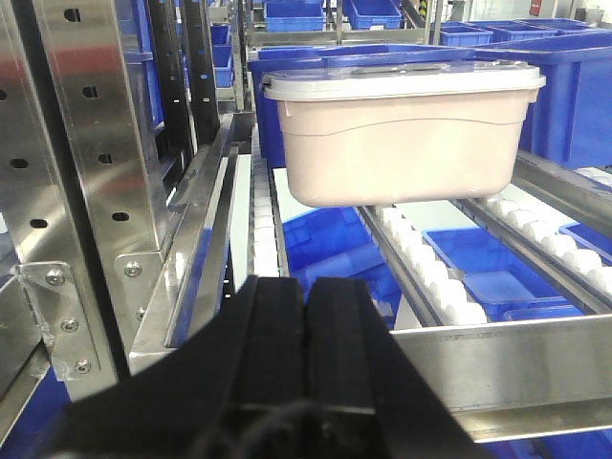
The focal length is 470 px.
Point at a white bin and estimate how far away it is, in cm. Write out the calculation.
Pixel: (402, 139)
Edges: (282, 137), (524, 118)
Size in pixels = sqrt((524 - 282)^2 + (137 - 118)^2) = 243 px
Physical size: about 27.9 cm
Depth = focal length * physical size / size in pixels = 470 * 27.9 / 243 = 54.0 cm
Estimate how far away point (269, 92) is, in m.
0.53
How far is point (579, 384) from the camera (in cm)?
31.0
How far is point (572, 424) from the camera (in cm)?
31.7
